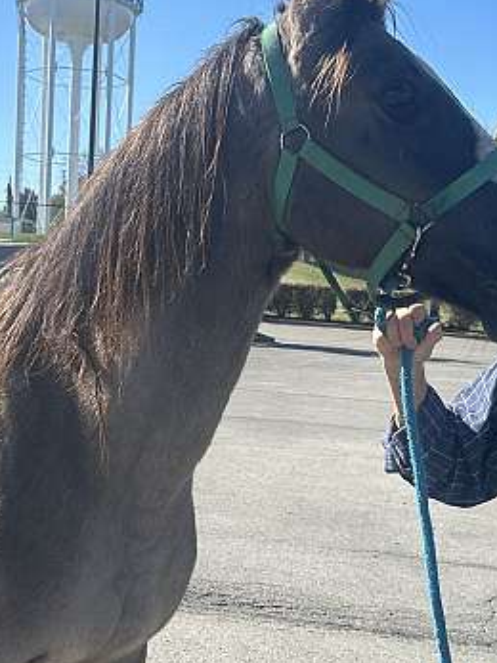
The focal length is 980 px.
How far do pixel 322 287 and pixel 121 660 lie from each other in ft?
76.5

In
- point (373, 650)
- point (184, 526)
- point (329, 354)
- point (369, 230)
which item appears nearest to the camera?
point (369, 230)

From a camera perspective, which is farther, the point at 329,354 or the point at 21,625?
the point at 329,354

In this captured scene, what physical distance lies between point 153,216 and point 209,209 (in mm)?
120

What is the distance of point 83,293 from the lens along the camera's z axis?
205cm

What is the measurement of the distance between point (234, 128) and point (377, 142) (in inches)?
11.1

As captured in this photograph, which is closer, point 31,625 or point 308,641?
point 31,625

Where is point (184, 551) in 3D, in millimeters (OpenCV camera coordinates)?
(-152, 519, 2276)

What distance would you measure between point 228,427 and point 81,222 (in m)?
8.36

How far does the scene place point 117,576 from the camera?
6.78 feet

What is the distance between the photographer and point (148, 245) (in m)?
1.96

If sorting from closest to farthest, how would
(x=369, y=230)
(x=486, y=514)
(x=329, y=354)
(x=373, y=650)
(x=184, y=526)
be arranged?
(x=369, y=230)
(x=184, y=526)
(x=373, y=650)
(x=486, y=514)
(x=329, y=354)

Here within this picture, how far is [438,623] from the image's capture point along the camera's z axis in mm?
2112

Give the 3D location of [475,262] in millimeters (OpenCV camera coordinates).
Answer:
(416, -125, 1835)

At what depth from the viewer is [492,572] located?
241 inches

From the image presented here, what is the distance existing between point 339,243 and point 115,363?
1.69ft

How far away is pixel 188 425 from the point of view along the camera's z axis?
2.02m

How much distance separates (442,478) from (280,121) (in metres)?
1.01

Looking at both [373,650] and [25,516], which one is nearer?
[25,516]

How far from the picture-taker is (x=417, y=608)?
538 centimetres

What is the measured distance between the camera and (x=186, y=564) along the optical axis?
2301mm

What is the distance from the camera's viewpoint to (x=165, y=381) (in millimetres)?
1991

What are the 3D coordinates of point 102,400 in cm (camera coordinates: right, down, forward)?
(-30, 14, 201)
